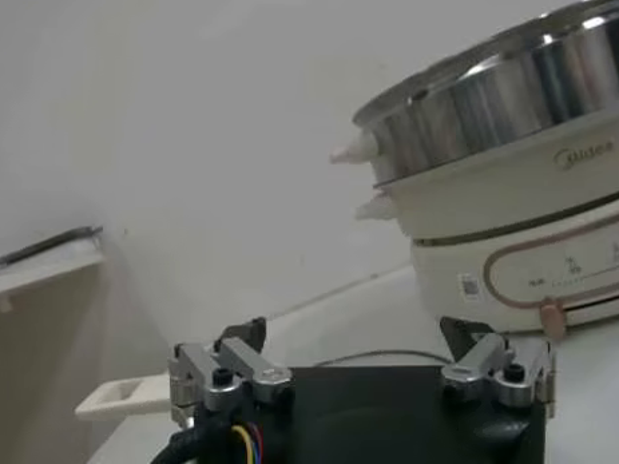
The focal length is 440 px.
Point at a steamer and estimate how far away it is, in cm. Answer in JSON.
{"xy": [543, 94], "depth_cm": 29.3}
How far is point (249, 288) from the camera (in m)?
0.749
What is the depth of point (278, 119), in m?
0.728
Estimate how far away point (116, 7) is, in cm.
71.2
